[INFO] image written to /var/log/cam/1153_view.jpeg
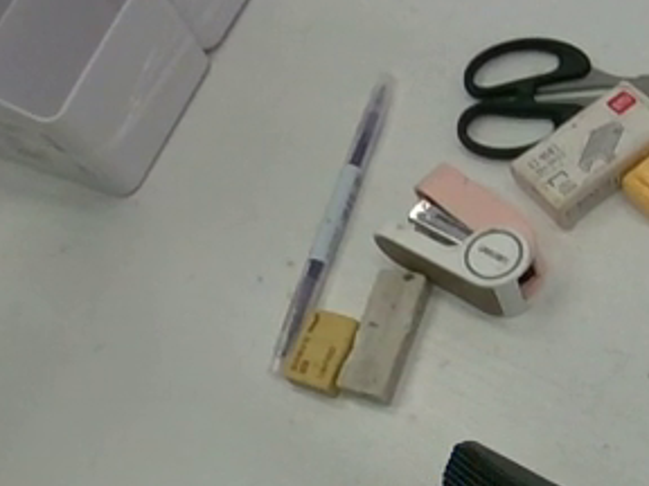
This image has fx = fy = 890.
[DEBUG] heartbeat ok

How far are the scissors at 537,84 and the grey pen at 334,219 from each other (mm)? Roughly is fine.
101 mm.

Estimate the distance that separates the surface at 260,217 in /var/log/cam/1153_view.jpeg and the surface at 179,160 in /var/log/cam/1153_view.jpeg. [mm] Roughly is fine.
65 mm.

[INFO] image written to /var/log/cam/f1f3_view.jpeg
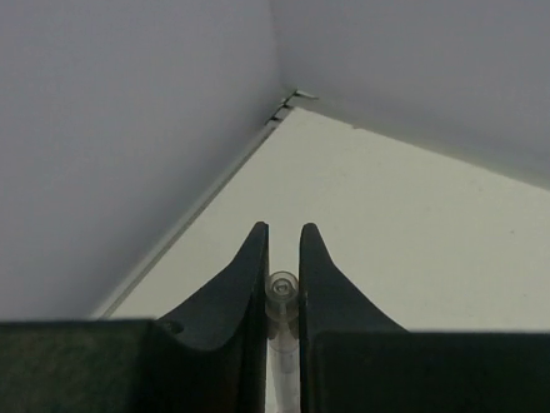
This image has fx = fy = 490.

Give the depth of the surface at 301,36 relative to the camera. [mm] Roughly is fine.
610 mm.

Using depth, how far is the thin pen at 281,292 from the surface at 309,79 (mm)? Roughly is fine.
576 mm.

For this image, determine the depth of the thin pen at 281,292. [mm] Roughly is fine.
116 mm.

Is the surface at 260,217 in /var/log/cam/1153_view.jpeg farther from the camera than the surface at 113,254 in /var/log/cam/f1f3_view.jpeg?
No.

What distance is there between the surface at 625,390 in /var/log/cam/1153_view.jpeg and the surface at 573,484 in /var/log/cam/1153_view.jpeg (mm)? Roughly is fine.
38 mm.

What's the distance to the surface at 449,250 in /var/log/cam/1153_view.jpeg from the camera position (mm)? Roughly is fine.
348 mm.

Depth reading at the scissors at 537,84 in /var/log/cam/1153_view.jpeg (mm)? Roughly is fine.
397 mm.

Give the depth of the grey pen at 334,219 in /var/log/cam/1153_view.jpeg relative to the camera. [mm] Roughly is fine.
397 mm.

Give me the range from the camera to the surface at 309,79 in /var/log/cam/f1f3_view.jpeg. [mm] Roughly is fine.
657 mm.

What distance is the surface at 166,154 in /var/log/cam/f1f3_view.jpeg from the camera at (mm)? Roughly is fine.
542 mm.

